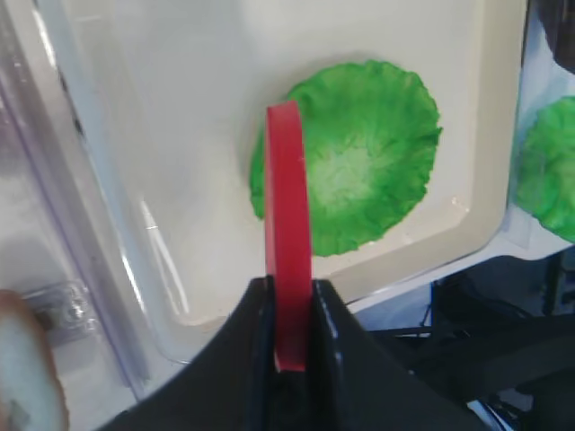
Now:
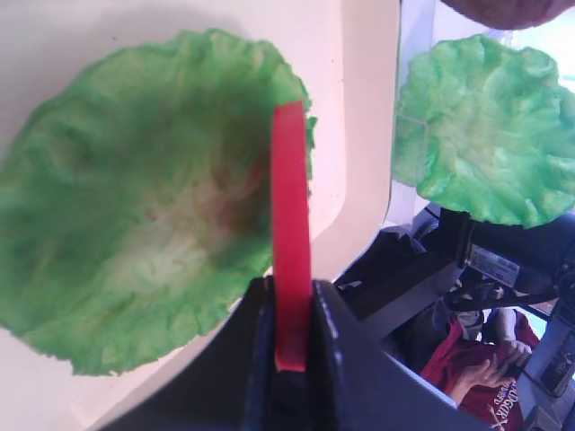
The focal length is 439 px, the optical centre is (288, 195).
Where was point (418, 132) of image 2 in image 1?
[538, 166]
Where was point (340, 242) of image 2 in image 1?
[454, 241]
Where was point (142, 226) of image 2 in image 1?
[322, 163]
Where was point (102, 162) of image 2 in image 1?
[313, 118]
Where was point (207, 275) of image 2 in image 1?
[349, 212]
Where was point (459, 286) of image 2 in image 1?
out of view
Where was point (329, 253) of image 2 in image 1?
[443, 246]
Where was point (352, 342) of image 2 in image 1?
on the gripper
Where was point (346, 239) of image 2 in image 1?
[460, 240]
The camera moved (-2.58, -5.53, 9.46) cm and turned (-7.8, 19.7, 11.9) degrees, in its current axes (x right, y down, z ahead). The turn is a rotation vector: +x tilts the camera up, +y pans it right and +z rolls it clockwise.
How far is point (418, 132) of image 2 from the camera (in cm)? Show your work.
In image 1: (538, 166)
Lens distortion: small
Corrected for the turn = (538, 166) rotated by (7.8, -19.7, -11.9) degrees = (354, 80)
Disparity in x = 354 - 418 = -64 px
Pixels from centre = 354 - 288 = 66 px
Depth = (focal length * move right - pixels from centre * move ahead) / disparity = (439 * (-2.58) - 66 * 9.46) / (-64) = (-1132.62 - 624.36) / (-64) = -1756.98 / (-64) = 27.5 cm
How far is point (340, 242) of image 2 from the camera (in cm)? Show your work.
In image 1: (454, 241)
Lens distortion: small
Corrected for the turn = (454, 241) rotated by (7.8, -19.7, -11.9) degrees = (296, 162)
Disparity in y = 162 - 242 = -80 px
Pixels from centre = 162 - 195 = -33 px
Depth = (focal length * move down - pixels from centre * move ahead) / disparity = (439 * (-5.53) - (-33) * 9.46) / (-80) = (-2427.67 - (-312.18)) / (-80) = -2115.49 / (-80) = 26.4 cm
